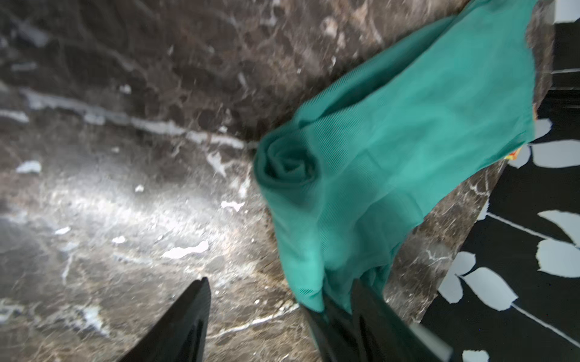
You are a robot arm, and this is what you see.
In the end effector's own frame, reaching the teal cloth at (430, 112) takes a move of 0.15 meters to the right, 0.05 meters up and 0.16 meters forward.
